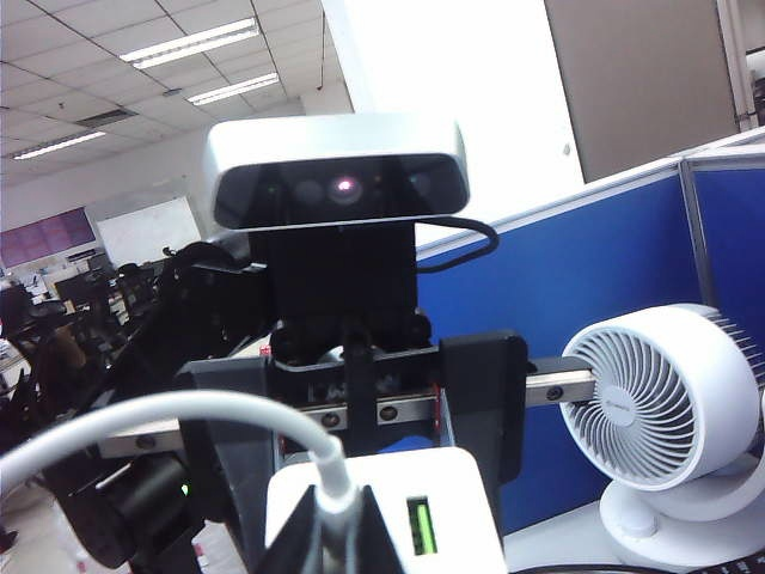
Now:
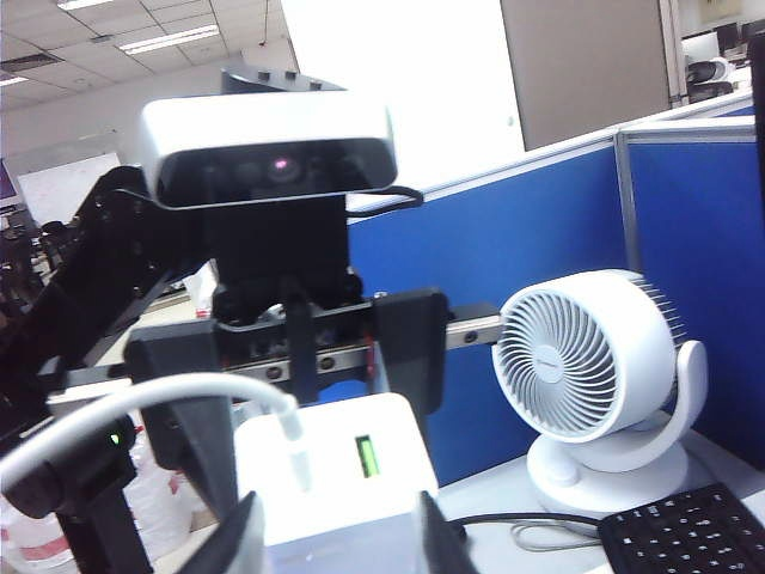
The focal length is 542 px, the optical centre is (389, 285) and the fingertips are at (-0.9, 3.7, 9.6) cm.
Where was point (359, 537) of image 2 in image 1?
out of view
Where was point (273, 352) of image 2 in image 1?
[331, 397]
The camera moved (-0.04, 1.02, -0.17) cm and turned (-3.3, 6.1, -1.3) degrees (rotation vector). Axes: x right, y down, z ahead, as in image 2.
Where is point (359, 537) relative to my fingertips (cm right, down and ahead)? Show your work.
Match in image 1: out of view, so can't triangulate
Depth by eye ≈ 11.3 cm
Right of the camera = (x - centre x) * depth / focal length = (359 - 389) * 11.3 / 542 = -0.6 cm
Down from the camera = (y - centre y) * depth / focal length = (537 - 285) * 11.3 / 542 = 5.3 cm
From the fingertips = (right, down, depth) - fingertips = (-0.6, 5.3, 11.3) - (-0.9, 3.7, 9.6) = (0.3, 1.6, 1.7) cm
Is that point where the fingertips would close? no
